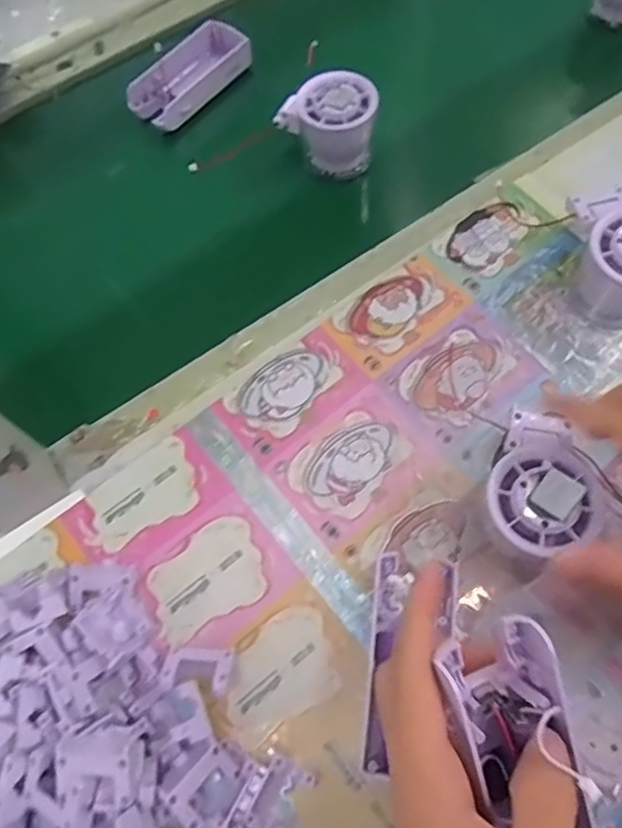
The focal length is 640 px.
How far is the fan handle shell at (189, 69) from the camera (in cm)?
53.5
